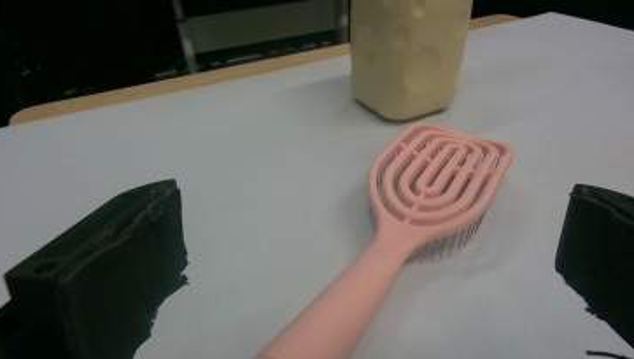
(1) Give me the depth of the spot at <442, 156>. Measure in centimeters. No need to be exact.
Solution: Maybe 24 cm.
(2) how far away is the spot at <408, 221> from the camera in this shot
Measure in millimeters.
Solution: 206 mm or so.
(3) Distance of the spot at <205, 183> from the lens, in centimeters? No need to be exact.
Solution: 29 cm.
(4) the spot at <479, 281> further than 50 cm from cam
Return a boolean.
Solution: false
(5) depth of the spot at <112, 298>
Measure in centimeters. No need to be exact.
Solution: Its depth is about 7 cm.
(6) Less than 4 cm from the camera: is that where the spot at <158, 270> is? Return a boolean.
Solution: false
